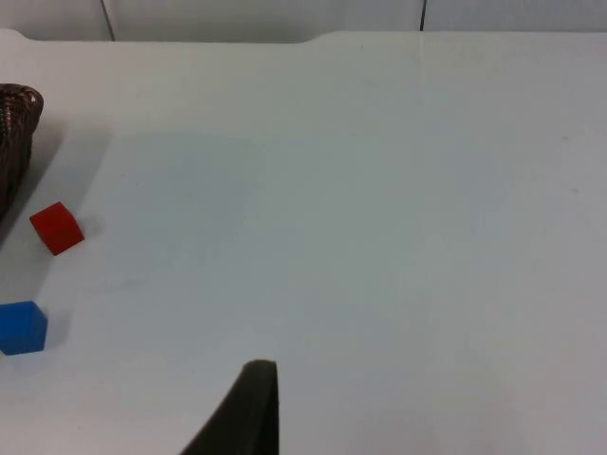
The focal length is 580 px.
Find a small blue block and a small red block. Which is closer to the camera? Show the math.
Small blue block: pixel (24, 322), depth ≈ 43.2 cm
Small red block: pixel (55, 225), depth ≈ 49.5 cm
Comparison: 43.2 < 49.5
Closer to the camera: small blue block
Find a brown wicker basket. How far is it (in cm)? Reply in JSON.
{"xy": [22, 103], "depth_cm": 55.2}
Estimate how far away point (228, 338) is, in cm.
44.8
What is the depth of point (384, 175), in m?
0.56
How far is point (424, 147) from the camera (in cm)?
58.6
